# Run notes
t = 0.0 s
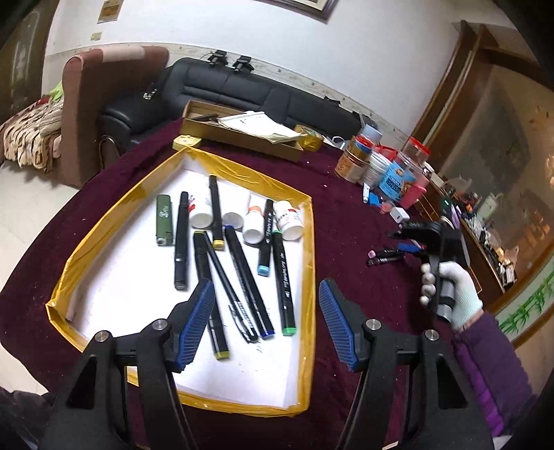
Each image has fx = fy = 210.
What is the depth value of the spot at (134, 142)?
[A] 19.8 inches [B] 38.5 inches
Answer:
[B]
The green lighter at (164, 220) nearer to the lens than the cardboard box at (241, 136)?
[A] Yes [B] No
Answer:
[A]
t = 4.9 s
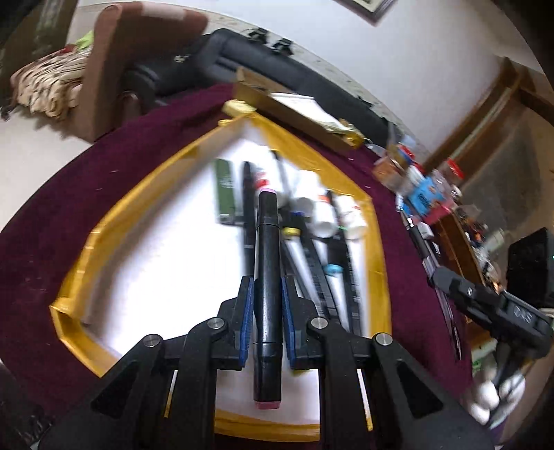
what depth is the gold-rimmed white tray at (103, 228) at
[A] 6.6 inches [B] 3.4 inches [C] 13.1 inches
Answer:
[B]
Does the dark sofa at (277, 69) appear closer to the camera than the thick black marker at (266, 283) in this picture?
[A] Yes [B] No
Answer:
[B]
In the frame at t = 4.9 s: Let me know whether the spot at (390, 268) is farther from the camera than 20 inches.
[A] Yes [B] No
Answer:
[B]
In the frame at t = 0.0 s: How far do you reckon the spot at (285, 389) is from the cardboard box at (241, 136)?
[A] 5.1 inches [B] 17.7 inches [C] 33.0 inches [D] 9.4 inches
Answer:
[B]
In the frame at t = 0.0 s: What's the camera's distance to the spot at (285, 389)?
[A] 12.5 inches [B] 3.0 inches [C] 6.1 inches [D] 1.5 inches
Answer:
[C]
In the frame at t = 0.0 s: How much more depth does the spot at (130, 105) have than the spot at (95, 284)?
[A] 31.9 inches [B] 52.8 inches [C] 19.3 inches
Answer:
[A]
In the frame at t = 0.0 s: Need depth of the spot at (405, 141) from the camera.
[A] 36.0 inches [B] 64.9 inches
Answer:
[B]
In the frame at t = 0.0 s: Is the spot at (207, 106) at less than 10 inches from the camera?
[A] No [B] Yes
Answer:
[A]
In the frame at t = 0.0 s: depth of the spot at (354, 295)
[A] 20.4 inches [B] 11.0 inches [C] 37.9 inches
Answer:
[B]
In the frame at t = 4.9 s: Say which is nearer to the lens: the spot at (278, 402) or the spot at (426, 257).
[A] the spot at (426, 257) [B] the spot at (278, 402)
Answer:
[B]
